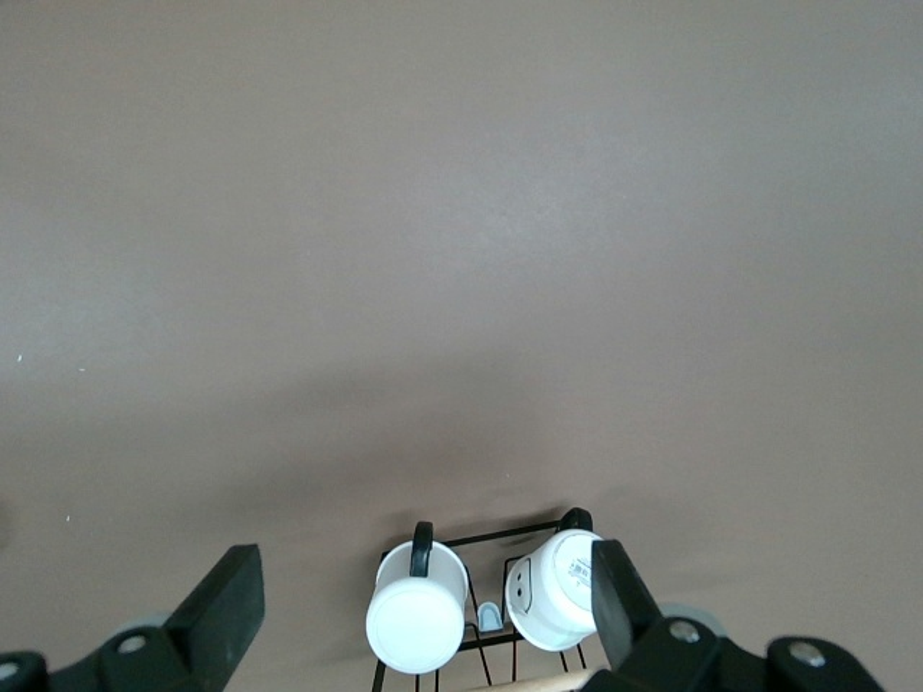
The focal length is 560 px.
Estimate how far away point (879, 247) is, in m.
0.600
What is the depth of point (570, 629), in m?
0.470
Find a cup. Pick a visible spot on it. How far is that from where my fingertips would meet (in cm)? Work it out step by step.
Where the fingertips would meet: at (428, 551), depth: about 16.4 cm
Cup: at (414, 619), depth: about 47.2 cm
Forward = object depth - fingertip depth = 47.2 - 16.4 = 30.8 cm
Right of the fingertips: about -3.2 cm
Down from the fingertips: about 17.1 cm
Distance = sqrt(forward^2 + right^2 + down^2) = sqrt(30.8^2 + (-3.2)^2 + 17.1^2) = 35.4 cm
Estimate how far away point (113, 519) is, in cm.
62.3
